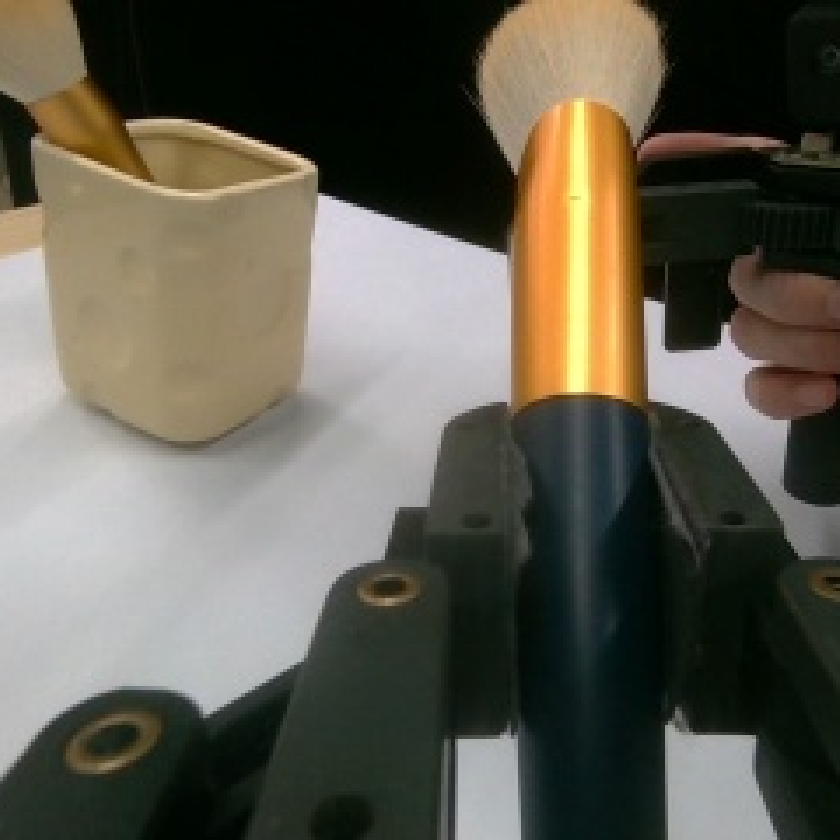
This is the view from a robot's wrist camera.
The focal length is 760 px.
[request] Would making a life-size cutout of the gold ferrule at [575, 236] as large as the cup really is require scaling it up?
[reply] yes
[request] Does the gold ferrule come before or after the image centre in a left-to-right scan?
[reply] after
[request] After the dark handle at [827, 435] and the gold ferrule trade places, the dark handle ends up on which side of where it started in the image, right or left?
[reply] left
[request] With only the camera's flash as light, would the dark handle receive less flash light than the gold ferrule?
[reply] yes
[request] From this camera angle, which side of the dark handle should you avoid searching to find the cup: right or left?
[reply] right
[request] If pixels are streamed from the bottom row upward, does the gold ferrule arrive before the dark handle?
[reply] no
